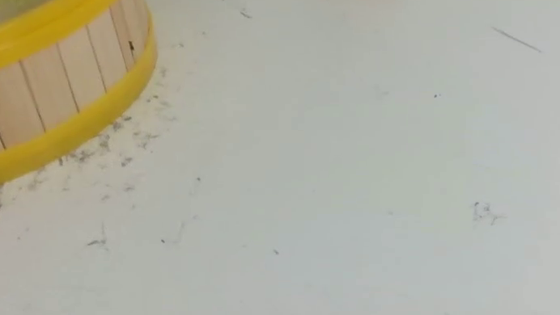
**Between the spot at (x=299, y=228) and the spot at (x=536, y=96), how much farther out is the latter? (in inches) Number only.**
2.3

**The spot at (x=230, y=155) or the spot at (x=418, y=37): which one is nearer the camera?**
spot at (x=230, y=155)

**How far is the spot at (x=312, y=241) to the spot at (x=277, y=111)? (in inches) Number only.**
3.9

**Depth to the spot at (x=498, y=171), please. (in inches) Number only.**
13.0

